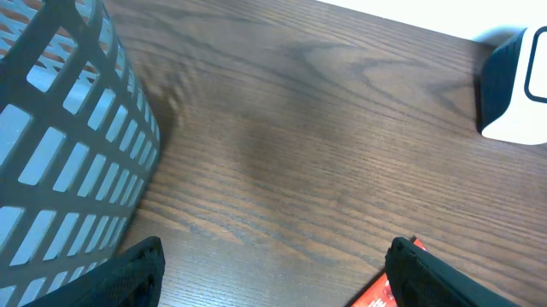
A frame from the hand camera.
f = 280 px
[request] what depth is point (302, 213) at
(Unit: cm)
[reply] 31.4
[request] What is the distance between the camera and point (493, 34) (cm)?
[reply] 39.4
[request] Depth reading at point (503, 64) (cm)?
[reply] 33.4
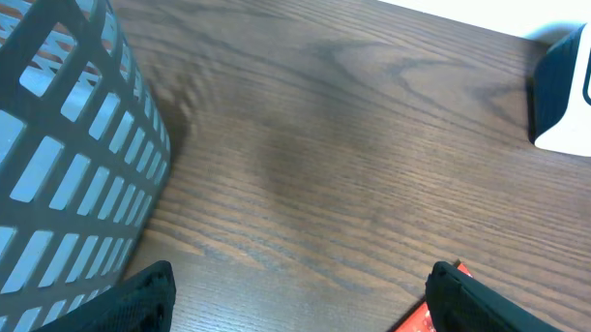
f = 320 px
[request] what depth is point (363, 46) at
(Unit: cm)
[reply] 38.3
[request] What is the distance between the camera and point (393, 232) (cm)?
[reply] 31.8
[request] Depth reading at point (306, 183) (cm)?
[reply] 32.7
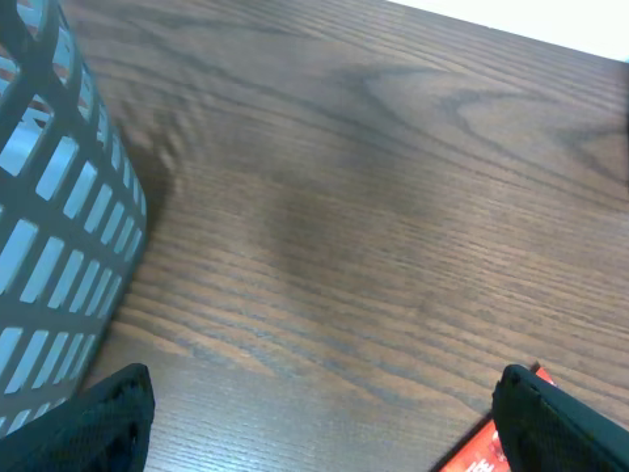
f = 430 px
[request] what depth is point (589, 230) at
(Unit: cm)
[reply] 34.9
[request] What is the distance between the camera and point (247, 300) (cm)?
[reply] 31.3
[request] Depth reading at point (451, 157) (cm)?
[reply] 36.0
